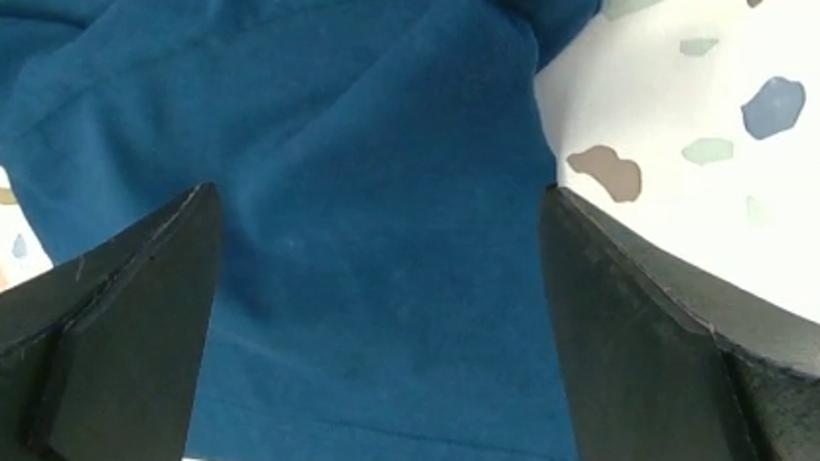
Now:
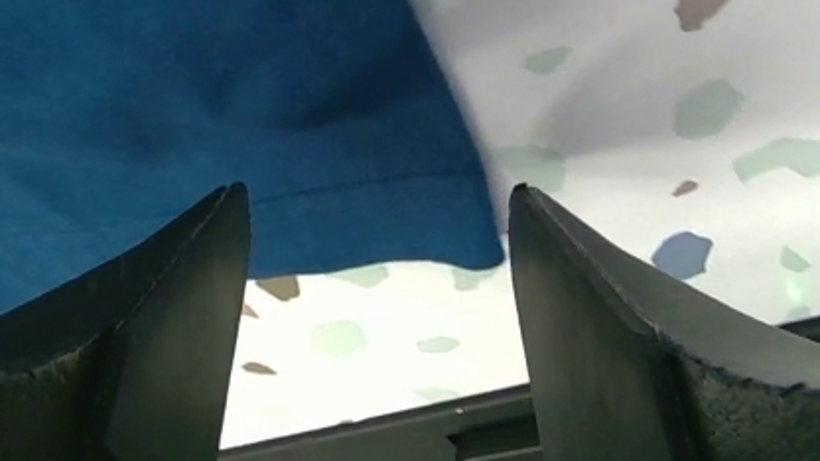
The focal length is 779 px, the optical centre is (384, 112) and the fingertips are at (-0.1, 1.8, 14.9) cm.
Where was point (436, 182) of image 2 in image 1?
out of view
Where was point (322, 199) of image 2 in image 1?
[459, 451]
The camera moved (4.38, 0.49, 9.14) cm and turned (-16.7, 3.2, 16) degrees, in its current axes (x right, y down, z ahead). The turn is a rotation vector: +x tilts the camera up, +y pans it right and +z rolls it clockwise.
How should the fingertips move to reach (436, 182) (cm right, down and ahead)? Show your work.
Same point in image 1: out of view, so can't triangulate
Depth ≈ 16.7 cm
Right of the camera = (x − centre x) × depth ÷ focal length = (436 − 384) × 16.7 ÷ 779 = 1.1 cm
Down from the camera = (y − centre y) × depth ÷ focal length = (182 − 112) × 16.7 ÷ 779 = 1.5 cm
Offset = (right, down, depth) − fingertips = (1.1, 1.5, 16.7) − (-0.1, 1.8, 14.9) = (1.2, -0.3, 1.8) cm
Would closing now pinch that exact spot? maybe
